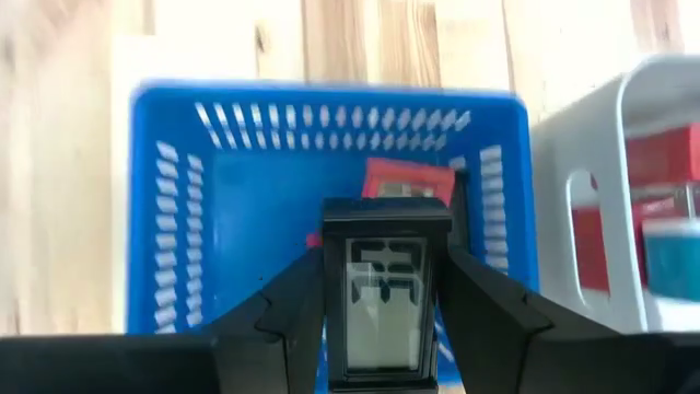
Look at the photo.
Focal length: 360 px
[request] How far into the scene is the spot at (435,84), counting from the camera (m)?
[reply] 0.207 m, roughly.
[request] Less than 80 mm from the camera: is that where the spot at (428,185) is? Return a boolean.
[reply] false
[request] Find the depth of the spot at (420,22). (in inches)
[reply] Somewhere near 8.2 in.
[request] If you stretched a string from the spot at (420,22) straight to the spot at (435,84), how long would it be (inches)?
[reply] approx 1.5 in
